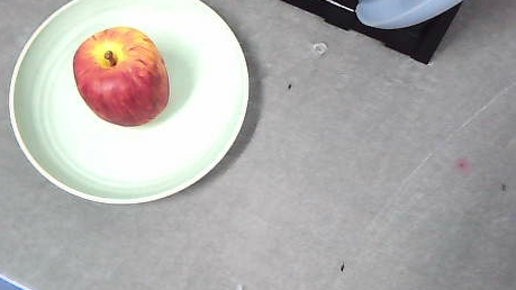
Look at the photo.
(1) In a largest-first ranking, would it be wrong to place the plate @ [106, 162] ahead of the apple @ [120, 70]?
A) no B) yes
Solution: A
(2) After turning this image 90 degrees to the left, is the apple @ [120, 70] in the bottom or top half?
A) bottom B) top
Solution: A
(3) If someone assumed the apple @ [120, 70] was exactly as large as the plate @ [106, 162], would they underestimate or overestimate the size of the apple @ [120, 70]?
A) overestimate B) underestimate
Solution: A
